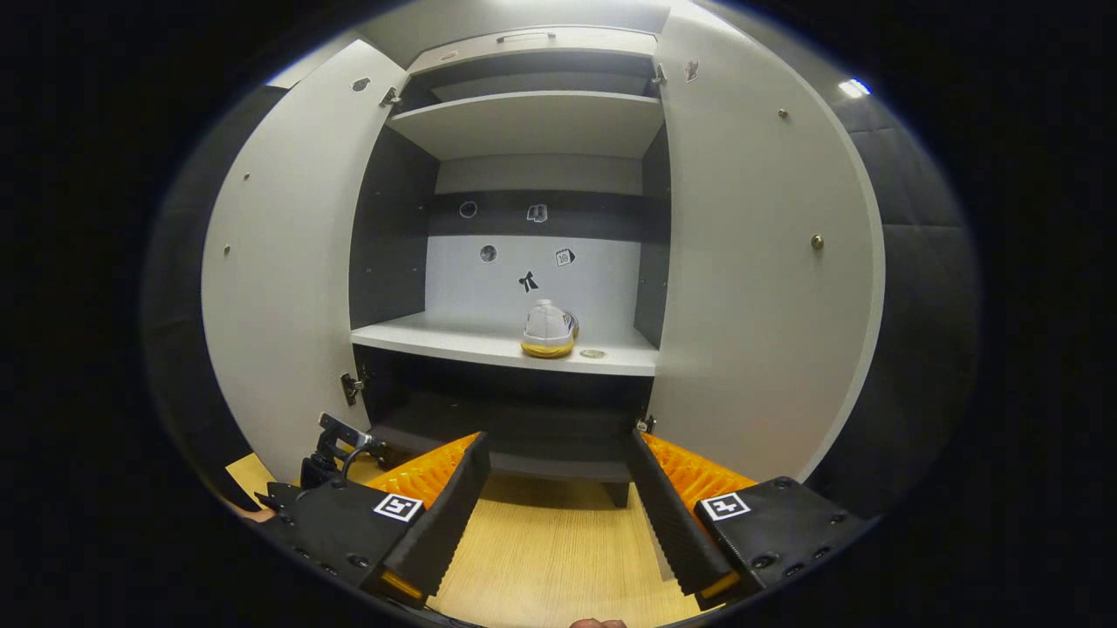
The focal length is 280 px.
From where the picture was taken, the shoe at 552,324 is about 335 mm away.
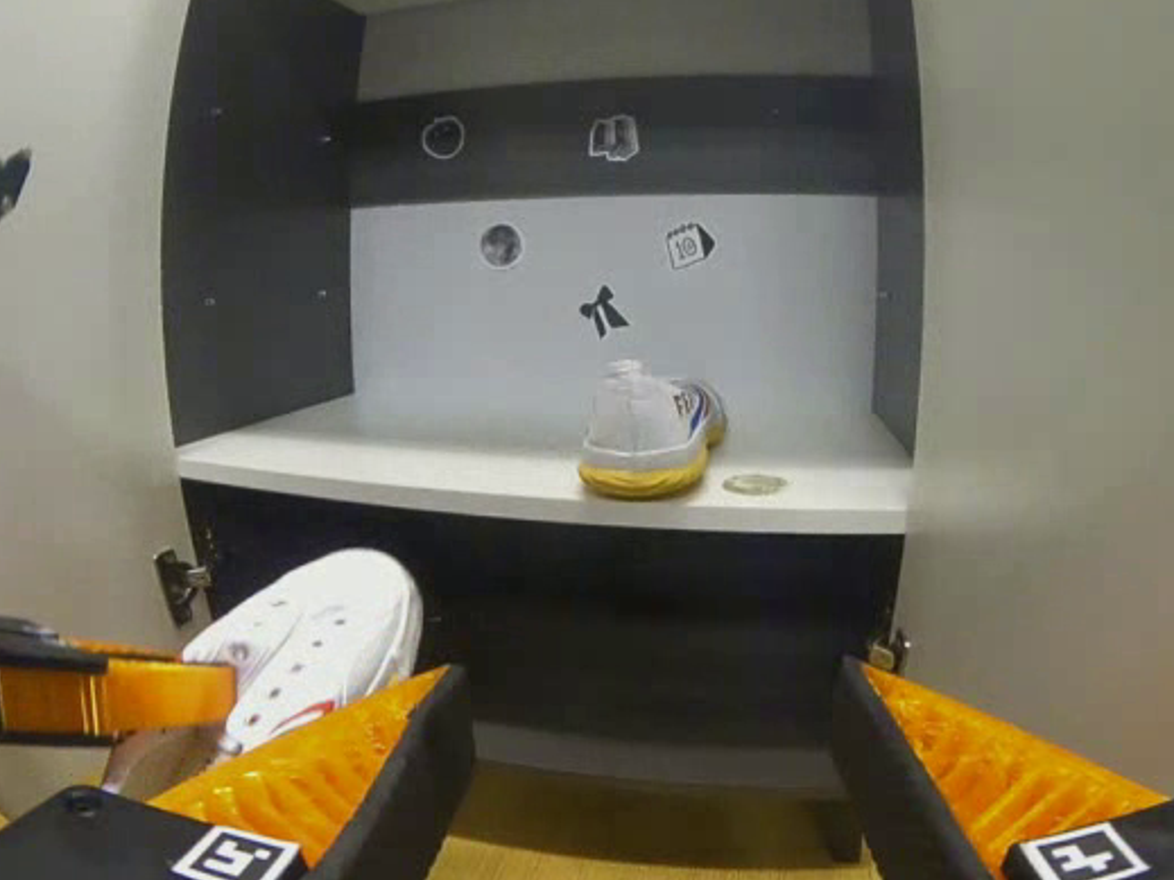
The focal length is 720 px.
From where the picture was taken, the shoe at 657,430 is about 361 mm away.
